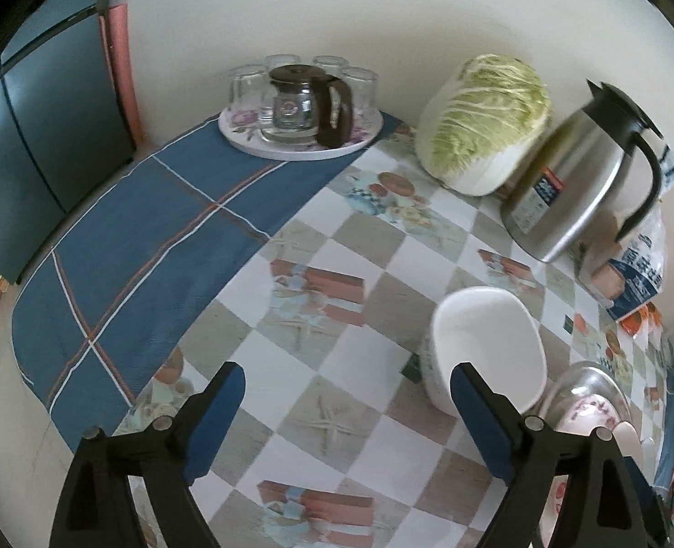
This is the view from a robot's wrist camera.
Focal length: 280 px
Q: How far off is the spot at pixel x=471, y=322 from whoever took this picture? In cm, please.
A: 24.2 cm, roughly.
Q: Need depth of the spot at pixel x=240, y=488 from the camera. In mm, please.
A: That's 164 mm.
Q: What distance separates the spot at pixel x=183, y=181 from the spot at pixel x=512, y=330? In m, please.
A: They're about 0.426 m apart.
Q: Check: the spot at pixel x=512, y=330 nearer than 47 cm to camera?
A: yep
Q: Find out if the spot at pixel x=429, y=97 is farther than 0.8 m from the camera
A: nope
